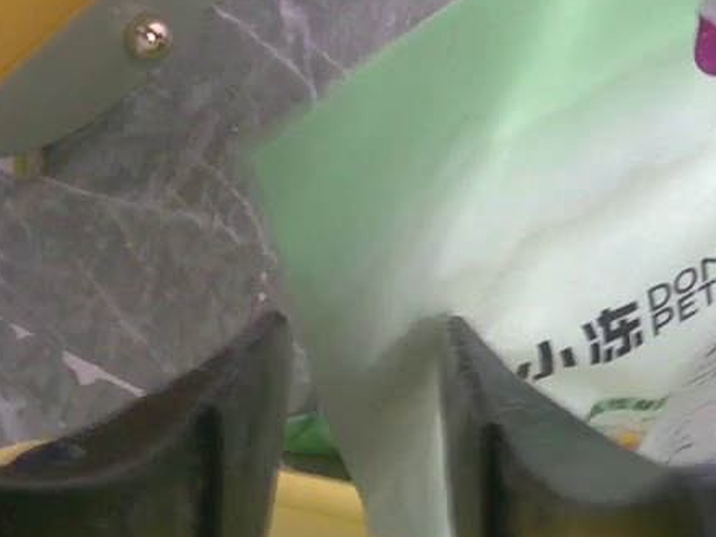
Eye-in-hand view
Of point (506, 405) and point (612, 84), which sits deeper in the scene? Return JSON. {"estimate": "point (612, 84)"}
Of point (645, 20) and point (141, 465), which sits deeper in the scene? Return JSON. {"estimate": "point (645, 20)"}
Of point (93, 95) and point (428, 461), which sits deeper in the scene? Return JSON. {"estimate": "point (93, 95)"}
In this picture, how far from the camera is point (552, 90) in millimeters? No need to be exact. Return JSON. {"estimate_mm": 144}
Find the distance between point (428, 461) and point (612, 84). Measure in millimeters. No need to be exact. Return JSON. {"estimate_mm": 93}
